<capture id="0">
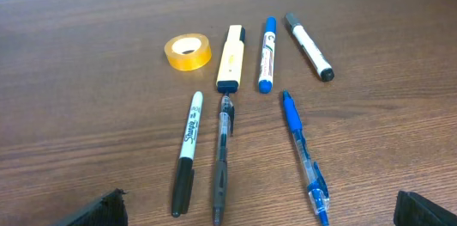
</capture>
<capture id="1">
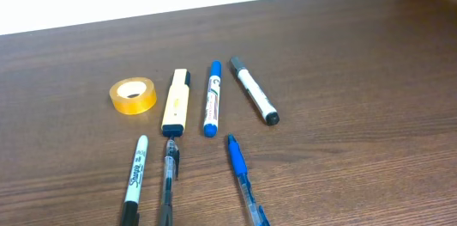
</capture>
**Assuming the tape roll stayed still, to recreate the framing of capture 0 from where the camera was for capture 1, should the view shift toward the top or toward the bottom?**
Toward the bottom.

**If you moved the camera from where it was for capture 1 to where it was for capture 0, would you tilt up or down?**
Down.

